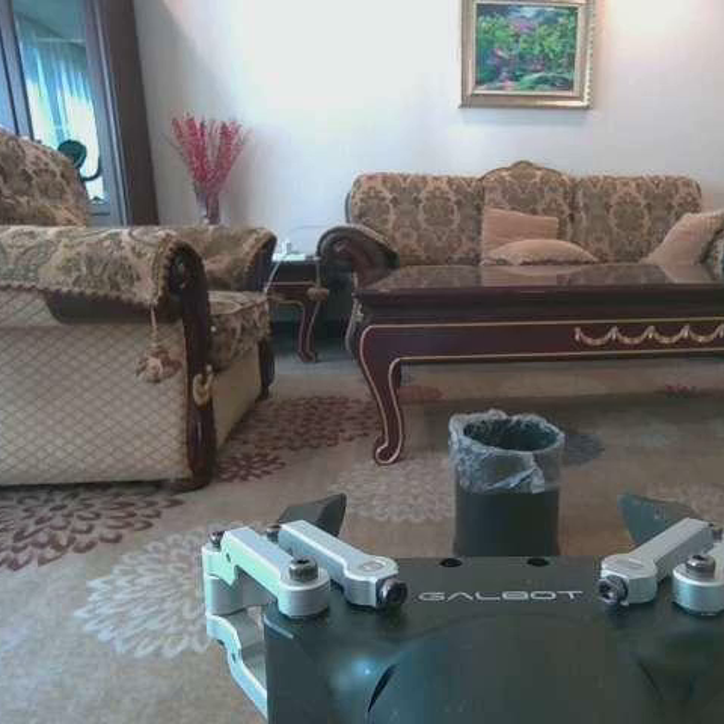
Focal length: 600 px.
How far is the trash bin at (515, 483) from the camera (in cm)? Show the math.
Physical size: about 19.9 cm
Endpoints: (456, 483), (557, 483)
Apparent size = 557 - 456 = 101 px
Distance from the camera = focal length * physical size / apparent size = 600 * 19.9 / 101 = 118.2 cm
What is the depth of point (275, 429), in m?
2.052
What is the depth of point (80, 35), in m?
2.958
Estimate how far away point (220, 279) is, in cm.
211.4
